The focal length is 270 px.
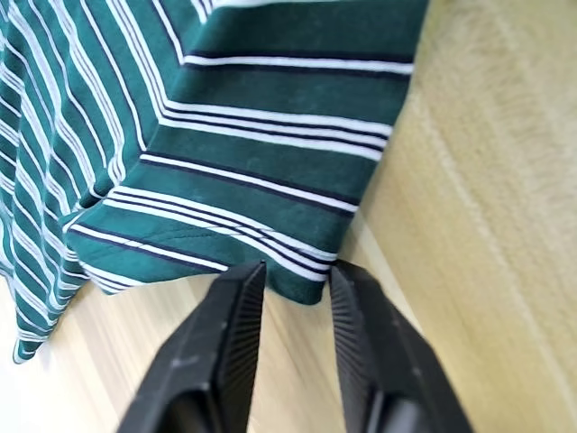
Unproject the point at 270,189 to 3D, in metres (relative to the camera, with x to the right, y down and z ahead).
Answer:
(-0.008, -0.016, 0.100)

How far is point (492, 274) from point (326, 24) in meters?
0.088

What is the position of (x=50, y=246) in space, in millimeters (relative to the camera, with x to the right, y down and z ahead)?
(-174, 8, 195)

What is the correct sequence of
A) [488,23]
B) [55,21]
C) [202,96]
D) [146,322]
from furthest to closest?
1. [146,322]
2. [55,21]
3. [202,96]
4. [488,23]

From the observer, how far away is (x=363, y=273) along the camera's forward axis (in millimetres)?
79

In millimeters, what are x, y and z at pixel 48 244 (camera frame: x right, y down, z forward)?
(-176, 7, 196)

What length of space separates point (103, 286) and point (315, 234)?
0.375 ft

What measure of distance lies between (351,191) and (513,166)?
0.149 ft

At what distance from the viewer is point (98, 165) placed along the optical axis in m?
0.148

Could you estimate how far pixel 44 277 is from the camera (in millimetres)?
216

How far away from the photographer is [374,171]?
86 millimetres

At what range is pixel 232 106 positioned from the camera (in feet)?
0.314

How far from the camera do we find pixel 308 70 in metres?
0.082

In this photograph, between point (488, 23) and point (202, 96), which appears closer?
point (488, 23)

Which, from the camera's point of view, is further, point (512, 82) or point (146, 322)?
point (146, 322)

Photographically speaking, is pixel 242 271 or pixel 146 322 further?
pixel 146 322

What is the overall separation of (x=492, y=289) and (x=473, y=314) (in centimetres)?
1.0

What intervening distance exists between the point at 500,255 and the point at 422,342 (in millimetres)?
45

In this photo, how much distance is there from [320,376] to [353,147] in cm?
9.7

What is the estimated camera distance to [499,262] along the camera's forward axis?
0.273ft

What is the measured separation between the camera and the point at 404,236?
92mm

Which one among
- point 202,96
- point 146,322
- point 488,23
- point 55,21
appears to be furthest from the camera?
point 146,322

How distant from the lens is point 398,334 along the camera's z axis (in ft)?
0.200
